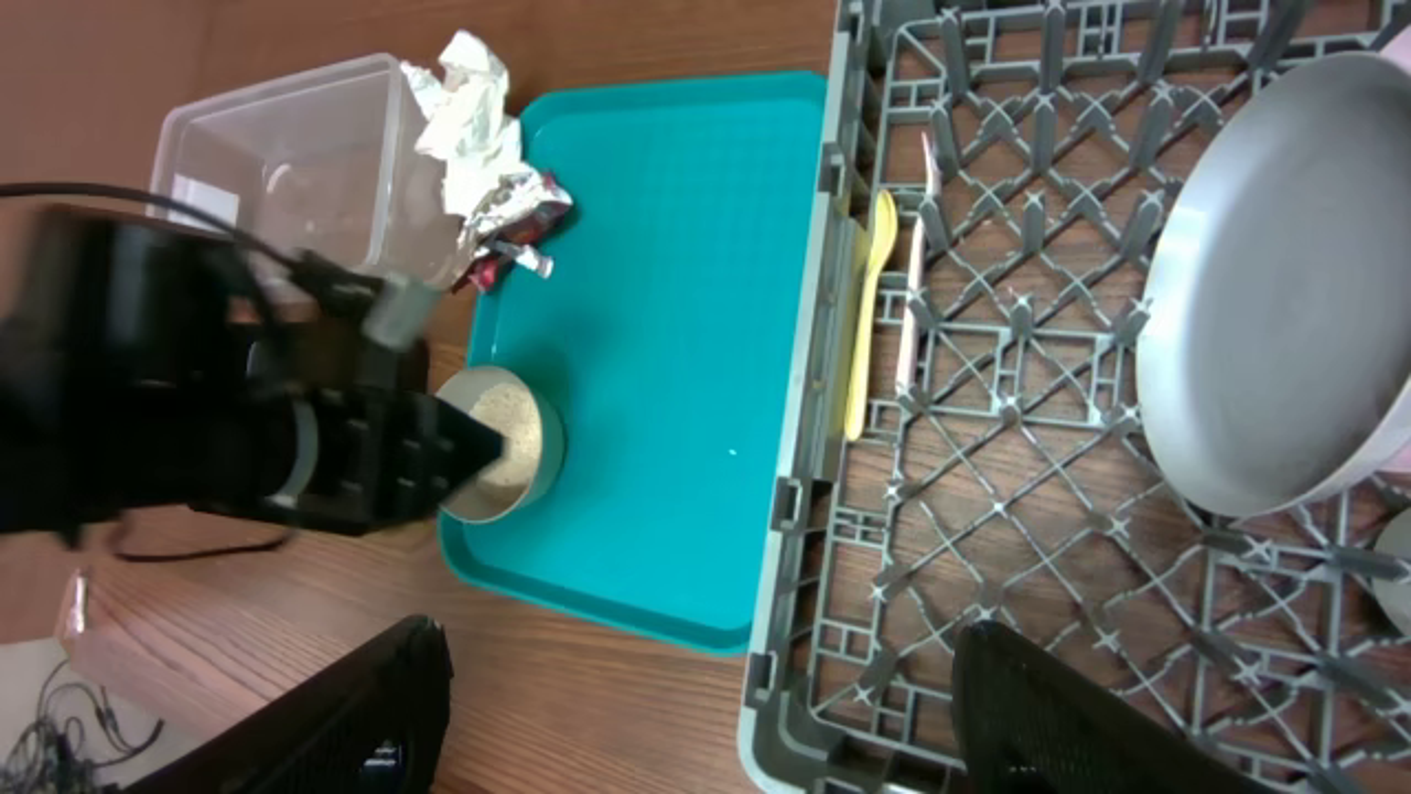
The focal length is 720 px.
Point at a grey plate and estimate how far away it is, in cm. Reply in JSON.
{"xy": [1275, 338], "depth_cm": 30.6}
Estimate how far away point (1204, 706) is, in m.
0.370
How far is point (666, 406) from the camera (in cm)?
53.4
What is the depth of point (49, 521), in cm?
27.0
